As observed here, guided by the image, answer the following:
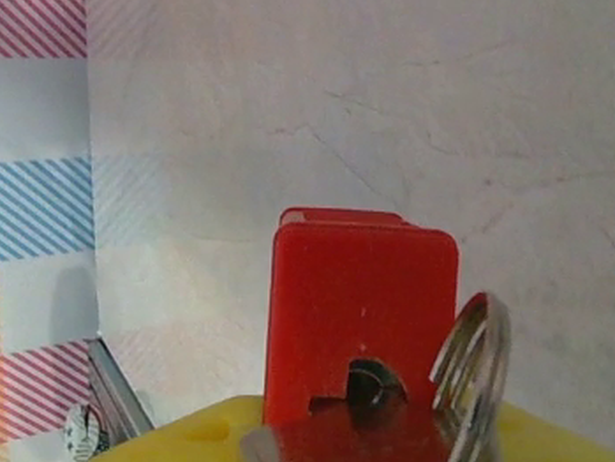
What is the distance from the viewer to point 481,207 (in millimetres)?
172

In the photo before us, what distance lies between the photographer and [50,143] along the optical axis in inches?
23.66

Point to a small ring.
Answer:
[469,367]

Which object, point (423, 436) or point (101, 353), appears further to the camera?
point (101, 353)

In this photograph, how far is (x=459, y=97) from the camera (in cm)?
17.4

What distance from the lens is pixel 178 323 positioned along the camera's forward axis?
40.7 centimetres

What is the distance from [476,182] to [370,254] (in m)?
0.105

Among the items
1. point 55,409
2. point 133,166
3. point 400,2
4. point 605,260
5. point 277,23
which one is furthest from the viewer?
point 55,409

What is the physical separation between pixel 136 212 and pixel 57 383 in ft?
0.921

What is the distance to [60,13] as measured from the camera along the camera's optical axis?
57.6 cm

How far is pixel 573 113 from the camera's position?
143 millimetres

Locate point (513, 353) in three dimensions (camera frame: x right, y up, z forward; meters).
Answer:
(0.050, -0.030, 0.169)

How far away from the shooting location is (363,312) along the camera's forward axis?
7.5cm

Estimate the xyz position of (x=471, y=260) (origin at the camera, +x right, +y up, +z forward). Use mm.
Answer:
(42, -7, 178)

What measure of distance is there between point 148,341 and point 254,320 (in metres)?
0.183

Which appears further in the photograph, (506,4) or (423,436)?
(506,4)

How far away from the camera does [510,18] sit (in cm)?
15.5

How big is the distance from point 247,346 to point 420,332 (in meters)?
0.249
